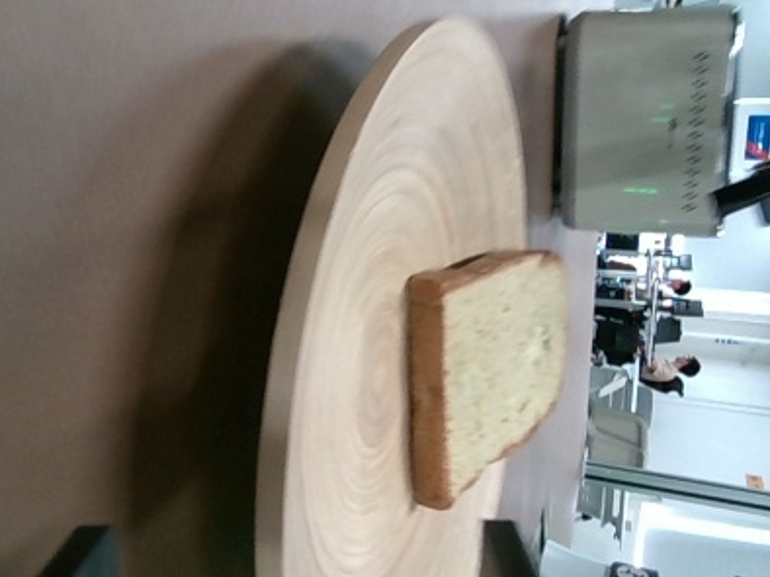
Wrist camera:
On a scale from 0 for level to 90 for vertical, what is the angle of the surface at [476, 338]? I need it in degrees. Approximately 12°
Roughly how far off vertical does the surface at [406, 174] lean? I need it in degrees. Approximately 81°
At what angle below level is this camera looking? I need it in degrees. Approximately 20°
